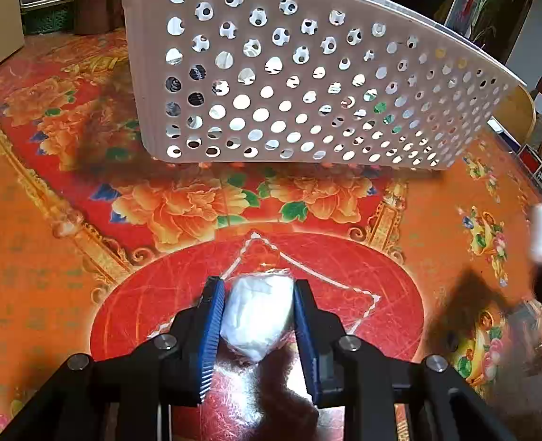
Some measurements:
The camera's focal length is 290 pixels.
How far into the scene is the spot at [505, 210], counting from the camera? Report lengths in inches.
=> Approximately 9.7 inches.
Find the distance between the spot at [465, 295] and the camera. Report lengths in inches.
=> 6.6 inches or so.
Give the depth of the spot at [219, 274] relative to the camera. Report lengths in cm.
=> Looks like 14.4 centimetres.
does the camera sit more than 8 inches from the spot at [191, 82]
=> Nope.
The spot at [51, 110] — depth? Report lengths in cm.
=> Depth: 19.7 centimetres.
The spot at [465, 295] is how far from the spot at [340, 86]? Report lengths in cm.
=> 16.1 centimetres
